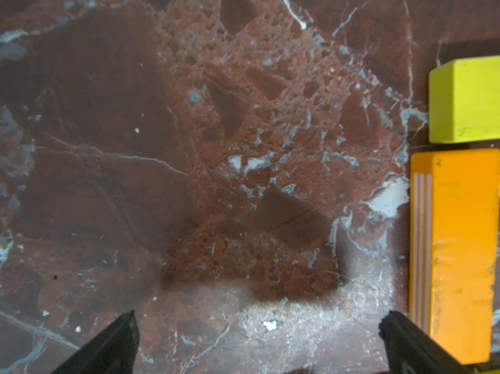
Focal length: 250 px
(1) The orange block at (455, 179), relative to the gripper: left side or right side?
Solution: right
(2) The orange block at (455, 179): how far above or below the gripper axis, as the wrist camera sees it?
Solution: up 4.7 centimetres
(3) From the tips of the fingers, how far forward along the approach axis is the orange block at (455, 179)?
Solution: approx. 2.5 centimetres
